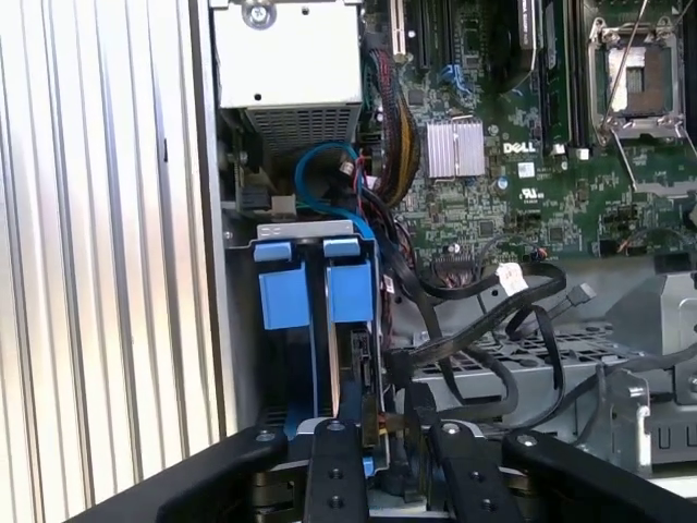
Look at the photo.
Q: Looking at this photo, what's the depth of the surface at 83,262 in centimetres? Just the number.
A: 34.3
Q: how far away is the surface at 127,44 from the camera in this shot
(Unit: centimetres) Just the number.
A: 34.0
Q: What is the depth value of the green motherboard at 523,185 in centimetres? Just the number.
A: 34.3
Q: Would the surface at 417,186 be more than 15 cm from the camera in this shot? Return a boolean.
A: true
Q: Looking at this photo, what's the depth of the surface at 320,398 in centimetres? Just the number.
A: 23.7
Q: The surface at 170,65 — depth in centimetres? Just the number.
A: 34.4
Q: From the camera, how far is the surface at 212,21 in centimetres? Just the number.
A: 18.4
